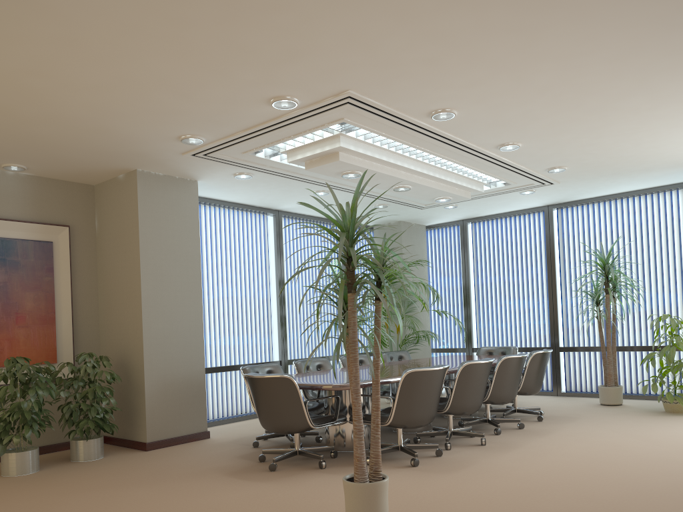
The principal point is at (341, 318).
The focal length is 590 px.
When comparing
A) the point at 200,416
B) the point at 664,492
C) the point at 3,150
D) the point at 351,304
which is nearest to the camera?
the point at 351,304

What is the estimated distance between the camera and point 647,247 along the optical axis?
8.59 m

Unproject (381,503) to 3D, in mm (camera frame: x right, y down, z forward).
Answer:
(215, 983, 3131)

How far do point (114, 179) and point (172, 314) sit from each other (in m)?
1.67

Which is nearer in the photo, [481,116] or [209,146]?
[481,116]

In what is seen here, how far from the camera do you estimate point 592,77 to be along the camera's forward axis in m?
4.45

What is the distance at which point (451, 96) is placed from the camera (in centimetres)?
470

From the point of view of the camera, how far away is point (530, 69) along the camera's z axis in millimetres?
4260

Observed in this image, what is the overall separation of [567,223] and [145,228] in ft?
21.2

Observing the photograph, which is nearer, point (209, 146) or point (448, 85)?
point (448, 85)

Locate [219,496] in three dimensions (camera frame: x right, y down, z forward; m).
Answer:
(-0.92, 1.34, 4.43)

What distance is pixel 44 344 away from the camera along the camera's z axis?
6.40m

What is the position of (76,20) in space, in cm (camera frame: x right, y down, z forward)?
(-151, -170, 334)

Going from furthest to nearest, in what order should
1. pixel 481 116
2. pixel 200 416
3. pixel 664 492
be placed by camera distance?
pixel 200 416
pixel 481 116
pixel 664 492

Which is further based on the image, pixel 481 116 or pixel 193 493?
pixel 481 116

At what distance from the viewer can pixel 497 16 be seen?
350 centimetres

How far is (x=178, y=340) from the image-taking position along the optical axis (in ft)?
21.8

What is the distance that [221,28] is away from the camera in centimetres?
350

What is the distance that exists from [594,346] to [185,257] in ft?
20.5

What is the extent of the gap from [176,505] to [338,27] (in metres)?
3.39

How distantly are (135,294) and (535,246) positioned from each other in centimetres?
641

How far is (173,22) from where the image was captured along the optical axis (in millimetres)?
3408

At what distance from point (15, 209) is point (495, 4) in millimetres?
5281
